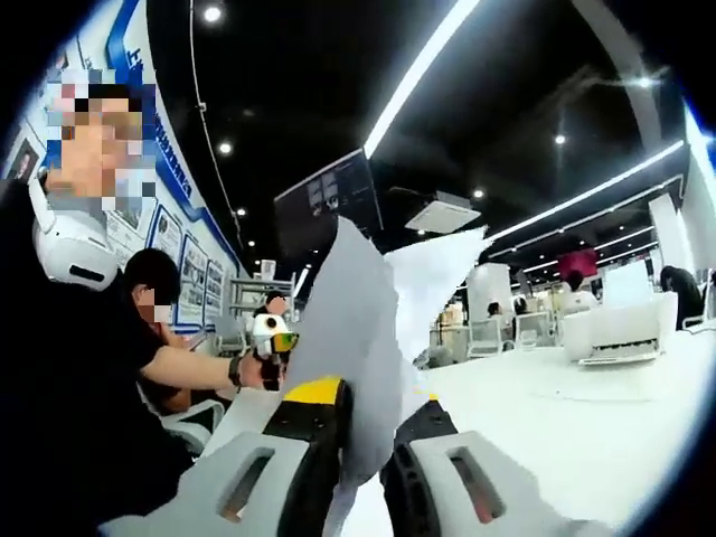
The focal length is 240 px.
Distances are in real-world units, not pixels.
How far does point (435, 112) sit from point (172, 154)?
8.709 feet

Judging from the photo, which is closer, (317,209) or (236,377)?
(236,377)

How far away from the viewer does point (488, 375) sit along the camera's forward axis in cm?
57.1

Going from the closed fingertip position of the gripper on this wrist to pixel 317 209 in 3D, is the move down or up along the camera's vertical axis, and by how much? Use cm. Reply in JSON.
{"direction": "up", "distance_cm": 32.8}

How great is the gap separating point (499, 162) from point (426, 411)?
3316mm

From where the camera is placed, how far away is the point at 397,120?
6.721ft

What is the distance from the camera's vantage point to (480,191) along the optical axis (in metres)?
2.955

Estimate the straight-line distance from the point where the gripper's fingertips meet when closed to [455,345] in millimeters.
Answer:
3514

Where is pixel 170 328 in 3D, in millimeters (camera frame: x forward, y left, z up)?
(1844, 1977, -592)

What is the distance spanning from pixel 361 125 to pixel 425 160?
0.932 metres

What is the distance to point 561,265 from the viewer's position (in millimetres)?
2244

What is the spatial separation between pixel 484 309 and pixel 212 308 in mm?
6238

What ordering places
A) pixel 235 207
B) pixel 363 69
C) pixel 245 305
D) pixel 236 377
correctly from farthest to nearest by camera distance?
pixel 245 305 > pixel 235 207 > pixel 363 69 > pixel 236 377

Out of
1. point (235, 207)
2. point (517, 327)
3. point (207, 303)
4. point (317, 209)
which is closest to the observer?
point (317, 209)

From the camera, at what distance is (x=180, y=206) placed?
1.975 meters

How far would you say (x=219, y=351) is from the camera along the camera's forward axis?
3.222 metres

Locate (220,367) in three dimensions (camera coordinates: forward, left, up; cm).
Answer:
(39.7, 28.4, -19.7)

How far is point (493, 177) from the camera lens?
8.922ft

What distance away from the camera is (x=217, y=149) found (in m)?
2.267

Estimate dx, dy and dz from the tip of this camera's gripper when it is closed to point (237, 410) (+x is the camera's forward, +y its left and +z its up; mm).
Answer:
(220, 240, -206)

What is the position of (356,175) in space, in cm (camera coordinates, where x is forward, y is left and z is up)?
(86.3, 0.9, 37.7)

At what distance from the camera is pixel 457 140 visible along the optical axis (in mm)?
2219

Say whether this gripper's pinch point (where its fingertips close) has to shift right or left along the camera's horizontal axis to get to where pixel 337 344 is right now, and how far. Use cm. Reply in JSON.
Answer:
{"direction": "left", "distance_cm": 2.1}

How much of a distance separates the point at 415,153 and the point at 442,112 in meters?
0.684

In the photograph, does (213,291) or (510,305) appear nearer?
(213,291)

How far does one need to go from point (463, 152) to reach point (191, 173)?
3.272 m
